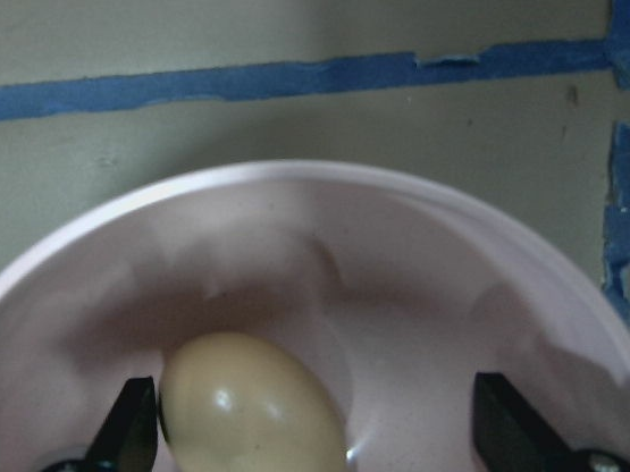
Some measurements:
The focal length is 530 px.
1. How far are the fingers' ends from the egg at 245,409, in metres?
Around 0.032 metres
